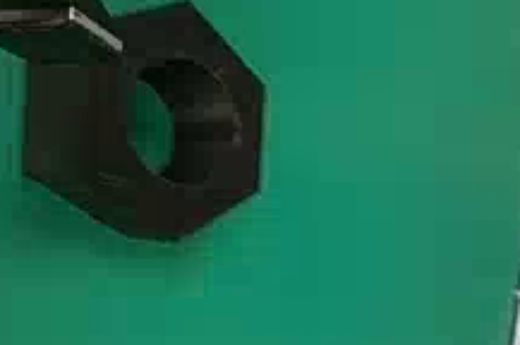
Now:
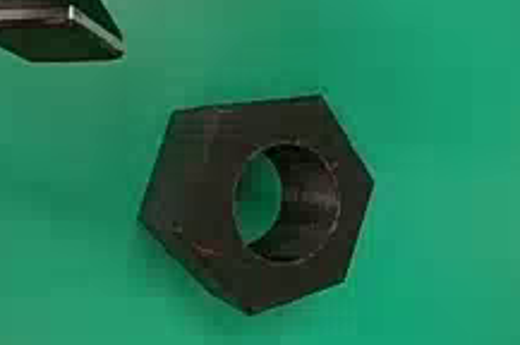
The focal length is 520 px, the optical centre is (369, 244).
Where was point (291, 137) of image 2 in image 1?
[171, 49]
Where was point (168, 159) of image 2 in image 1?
[37, 98]
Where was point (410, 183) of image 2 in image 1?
[298, 86]
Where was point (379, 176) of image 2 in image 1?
[268, 80]
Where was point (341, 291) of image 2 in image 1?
[255, 207]
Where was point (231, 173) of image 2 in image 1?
[116, 99]
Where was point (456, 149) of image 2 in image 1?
[335, 44]
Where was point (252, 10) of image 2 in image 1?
out of view
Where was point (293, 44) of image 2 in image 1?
out of view
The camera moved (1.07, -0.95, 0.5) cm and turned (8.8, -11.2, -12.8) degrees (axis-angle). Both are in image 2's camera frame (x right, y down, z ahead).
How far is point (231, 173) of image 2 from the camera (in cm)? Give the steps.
Match in image 1: (116, 99)
Lens distortion: small
Corrected for the turn = (116, 99) rotated by (-8.8, 11.2, 12.8) degrees = (263, 152)
Disparity in x = 263 - 231 = 32 px
Pixels from centre = 263 - 369 = -106 px
Depth = (focal length · move right - pixels from centre · move ahead) / disparity = (520 · 1.07 - (-106) · 0.5) / 32 = (556.4 - (-53)) / 32 = 609.4 / 32 = 19.0 cm
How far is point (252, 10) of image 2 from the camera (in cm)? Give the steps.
Match in image 1: out of view, so can't triangulate
Depth by eye ≈ 24.9 cm
